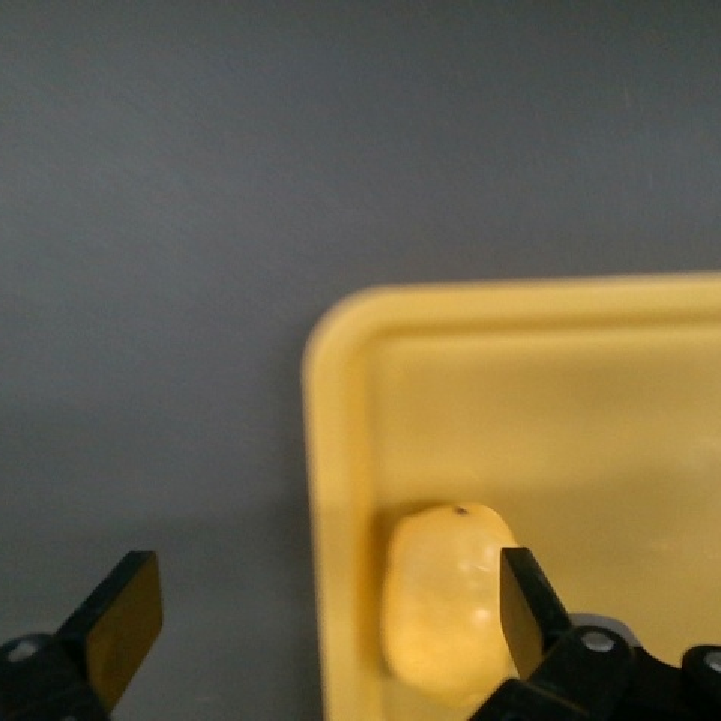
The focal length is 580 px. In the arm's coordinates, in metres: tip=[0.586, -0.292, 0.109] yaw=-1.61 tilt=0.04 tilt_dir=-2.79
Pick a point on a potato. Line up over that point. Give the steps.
Potato: at (445, 604)
Where the gripper would land: (341, 485)
Error right in the picture ≈ 0.042 m
Error up in the picture ≈ -0.044 m
Picture right, in the arm's axes = (cos(yaw), sin(yaw)) = (cos(-1.61), sin(-1.61)) = (-0.039, -0.999)
Picture up, in the arm's axes = (-sin(yaw), cos(yaw)) = (0.999, -0.039)
Move = error right × picture right + error up × picture up = 0.042 × (-0.039, -0.999) + (-0.044) × (0.999, -0.039) = (-0.046, -0.040) m
Goal = tip + move = (0.586, -0.292) + (-0.046, -0.040) = (0.540, -0.332) m
Length of the move = √((-0.046)² + (-0.040)²) = 0.061 m
Lined up to begin with (within 0.02 m)? 0.061 ≥ 0.02, so no
